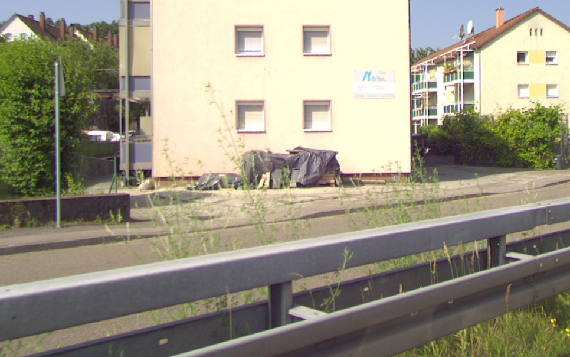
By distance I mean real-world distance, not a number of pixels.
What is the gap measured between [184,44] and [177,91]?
1674 millimetres

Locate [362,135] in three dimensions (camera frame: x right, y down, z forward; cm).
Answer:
(280, -151, 2115)

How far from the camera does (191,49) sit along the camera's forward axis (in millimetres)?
20572

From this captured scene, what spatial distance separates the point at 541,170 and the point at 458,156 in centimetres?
558

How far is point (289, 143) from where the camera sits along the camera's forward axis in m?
21.0

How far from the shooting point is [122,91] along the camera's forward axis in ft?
71.8

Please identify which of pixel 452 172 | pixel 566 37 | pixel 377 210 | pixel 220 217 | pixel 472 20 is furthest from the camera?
pixel 472 20

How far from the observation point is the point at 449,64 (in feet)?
161

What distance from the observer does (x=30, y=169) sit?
14272mm

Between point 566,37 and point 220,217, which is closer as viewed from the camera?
point 220,217

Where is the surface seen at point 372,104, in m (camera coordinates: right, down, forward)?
(3.19, -2.58, 21.07)

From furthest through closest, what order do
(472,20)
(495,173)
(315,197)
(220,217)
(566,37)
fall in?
(472,20), (566,37), (495,173), (315,197), (220,217)

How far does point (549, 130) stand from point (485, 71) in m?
18.9

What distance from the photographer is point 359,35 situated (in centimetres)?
2085

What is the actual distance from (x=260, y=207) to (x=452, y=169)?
16.7m

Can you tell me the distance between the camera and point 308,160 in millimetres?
19422

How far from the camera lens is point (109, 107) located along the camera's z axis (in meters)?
56.7

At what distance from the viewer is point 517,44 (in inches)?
1849

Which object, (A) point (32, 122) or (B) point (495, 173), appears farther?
(B) point (495, 173)

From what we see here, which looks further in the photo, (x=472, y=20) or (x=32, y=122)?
(x=472, y=20)

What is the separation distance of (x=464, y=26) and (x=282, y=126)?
4323 cm

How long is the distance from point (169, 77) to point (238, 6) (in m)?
3.46

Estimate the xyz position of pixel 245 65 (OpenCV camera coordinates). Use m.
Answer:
(-1.42, -3.86, 20.71)
